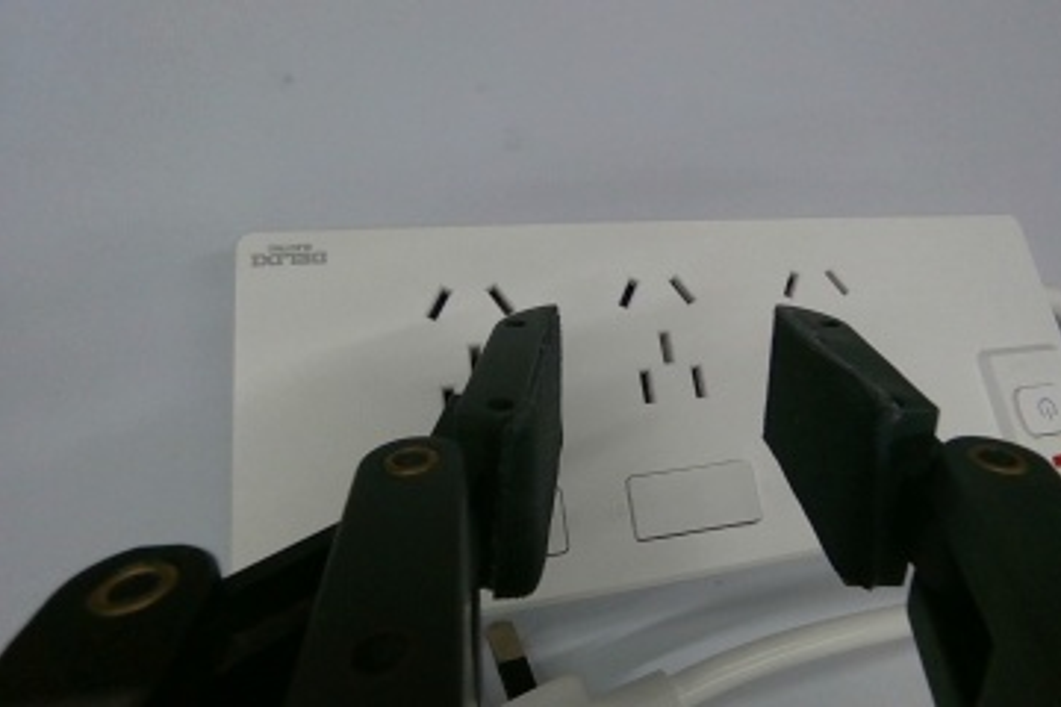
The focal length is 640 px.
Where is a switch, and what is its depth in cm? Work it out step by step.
Position in the image: (697, 499)
Opposite edges: (690, 470), (699, 531)
Apparent span = sqrt((699 - 690)^2 + (531 - 470)^2) = 62 px
Actual span ≈ 1.3 cm
Distance = focal length * actual span / apparent span = 640 * 1.3 / 62 = 13.4 cm
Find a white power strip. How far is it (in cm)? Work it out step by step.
Position in the image: (366, 304)
Opposite edges: (666, 225), (674, 579)
Apparent span = sqrt((674 - 666)^2 + (579 - 225)^2) = 354 px
Actual span ≈ 8.2 cm
Distance = focal length * actual span / apparent span = 640 * 8.2 / 354 = 14.8 cm
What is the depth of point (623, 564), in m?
0.131
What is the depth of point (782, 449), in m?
0.104
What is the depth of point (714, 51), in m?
0.214
